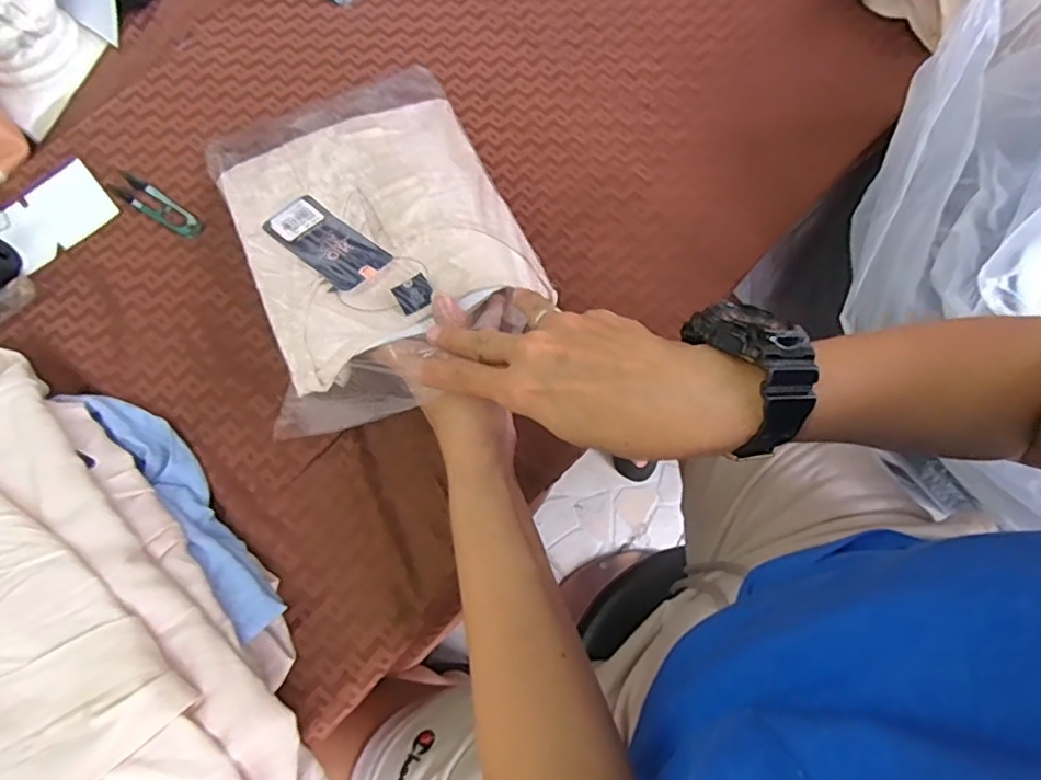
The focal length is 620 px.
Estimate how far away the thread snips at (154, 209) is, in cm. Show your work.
Edges: (119, 172), (202, 230)
Actual size ~ 9.1 cm
Apparent size = sqrt((202 - 119)**2 + (230 - 172)**2) = 101 px
Distance = focal length * actual size / apparent size = 620 * 9.1 / 101 = 55.9 cm
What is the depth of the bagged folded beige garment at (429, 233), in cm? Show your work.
Edges: (304, 107), (415, 406)
Actual size ~ 25.6 cm
Apparent size = sqrt((415 - 304)**2 + (406 - 107)**2) = 319 px
Distance = focal length * actual size / apparent size = 620 * 25.6 / 319 = 49.8 cm
